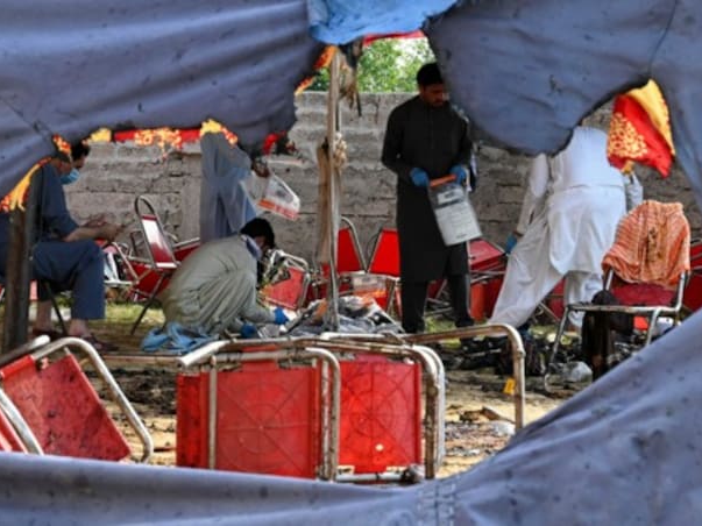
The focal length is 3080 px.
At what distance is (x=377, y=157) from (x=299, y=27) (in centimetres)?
1960

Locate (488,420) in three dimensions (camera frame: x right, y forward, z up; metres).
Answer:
(0.69, 15.54, -0.79)

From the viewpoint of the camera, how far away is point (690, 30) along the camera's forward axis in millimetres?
8663

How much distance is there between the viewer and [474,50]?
901 cm

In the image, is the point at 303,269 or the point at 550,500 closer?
the point at 550,500

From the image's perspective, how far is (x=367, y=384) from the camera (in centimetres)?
1149

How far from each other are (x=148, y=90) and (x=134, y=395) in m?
7.72

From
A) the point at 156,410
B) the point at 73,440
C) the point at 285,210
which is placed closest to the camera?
the point at 73,440

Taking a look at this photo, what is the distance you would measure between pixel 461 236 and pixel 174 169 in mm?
10599

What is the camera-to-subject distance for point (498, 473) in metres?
8.43

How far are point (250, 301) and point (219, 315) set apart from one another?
441 millimetres

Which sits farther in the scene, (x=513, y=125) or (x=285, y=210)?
(x=285, y=210)

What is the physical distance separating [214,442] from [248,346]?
1.71 ft

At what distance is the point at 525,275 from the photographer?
2059cm

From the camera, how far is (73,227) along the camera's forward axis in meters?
18.8

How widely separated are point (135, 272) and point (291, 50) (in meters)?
15.5

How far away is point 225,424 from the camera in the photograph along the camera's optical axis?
35.5ft

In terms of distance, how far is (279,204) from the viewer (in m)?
21.9

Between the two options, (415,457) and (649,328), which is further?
(649,328)

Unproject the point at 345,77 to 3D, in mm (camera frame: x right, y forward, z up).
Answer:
(-24, 12906, 777)

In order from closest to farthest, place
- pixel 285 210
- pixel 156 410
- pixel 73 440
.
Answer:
pixel 73 440 < pixel 156 410 < pixel 285 210

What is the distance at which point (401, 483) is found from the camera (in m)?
11.4

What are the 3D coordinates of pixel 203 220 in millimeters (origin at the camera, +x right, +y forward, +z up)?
(-1050, 21900, 302)
